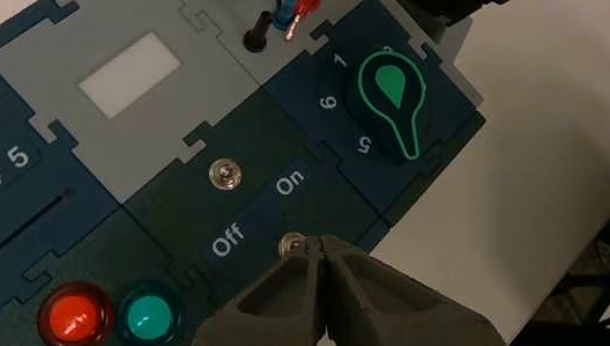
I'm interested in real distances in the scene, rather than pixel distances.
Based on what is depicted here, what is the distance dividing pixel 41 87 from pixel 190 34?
3.23 inches

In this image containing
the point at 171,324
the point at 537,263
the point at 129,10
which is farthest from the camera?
the point at 537,263

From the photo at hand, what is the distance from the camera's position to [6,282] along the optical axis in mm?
224

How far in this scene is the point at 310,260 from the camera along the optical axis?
118 mm

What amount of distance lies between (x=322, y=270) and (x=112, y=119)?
173mm

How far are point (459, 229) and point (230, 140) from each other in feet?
0.714

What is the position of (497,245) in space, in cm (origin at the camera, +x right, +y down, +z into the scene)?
(15.5, 5.9, 40.9)

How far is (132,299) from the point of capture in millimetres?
234

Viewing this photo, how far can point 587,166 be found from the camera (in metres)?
0.453

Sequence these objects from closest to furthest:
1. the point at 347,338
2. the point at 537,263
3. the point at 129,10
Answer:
the point at 347,338, the point at 129,10, the point at 537,263

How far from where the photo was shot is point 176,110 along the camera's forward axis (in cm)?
26.4

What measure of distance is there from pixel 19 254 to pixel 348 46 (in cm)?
20.9

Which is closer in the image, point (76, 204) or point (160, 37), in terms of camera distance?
point (76, 204)

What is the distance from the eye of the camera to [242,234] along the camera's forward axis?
0.857 ft

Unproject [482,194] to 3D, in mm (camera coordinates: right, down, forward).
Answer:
(145, 18, 414)

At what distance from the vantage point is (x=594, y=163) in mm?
456

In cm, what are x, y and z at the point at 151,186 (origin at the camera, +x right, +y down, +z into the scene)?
(-7.8, 0.7, 25.2)

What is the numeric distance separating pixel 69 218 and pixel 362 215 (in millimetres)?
152

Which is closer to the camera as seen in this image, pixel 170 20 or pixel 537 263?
pixel 170 20

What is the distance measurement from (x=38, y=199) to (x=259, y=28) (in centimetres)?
14.4

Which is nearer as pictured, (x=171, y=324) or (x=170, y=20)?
(x=171, y=324)

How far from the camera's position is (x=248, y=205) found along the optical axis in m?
0.265

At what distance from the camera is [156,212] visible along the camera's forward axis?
0.822 feet
